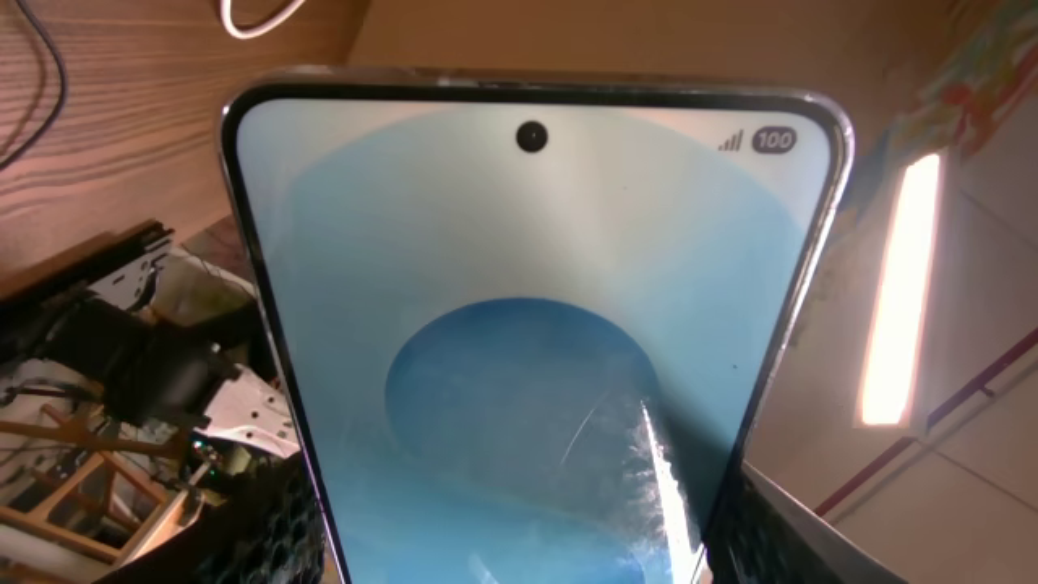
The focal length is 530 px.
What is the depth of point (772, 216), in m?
0.07
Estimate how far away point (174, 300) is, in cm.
221.0
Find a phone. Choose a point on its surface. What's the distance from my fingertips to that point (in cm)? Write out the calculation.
Where the fingertips would meet: pixel (514, 479), depth: about 9.5 cm
Phone: pixel (536, 244), depth: about 6.8 cm
Forward = object depth - fingertip depth = 6.8 - 9.5 = -2.7 cm
Right of the fingertips: about 0.3 cm
Down from the fingertips: about -4.0 cm
Straight-line distance = sqrt(forward^2 + right^2 + down^2) = sqrt((-2.7)^2 + 0.3^2 + (-4.0)^2) = 4.8 cm
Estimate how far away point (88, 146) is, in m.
0.41
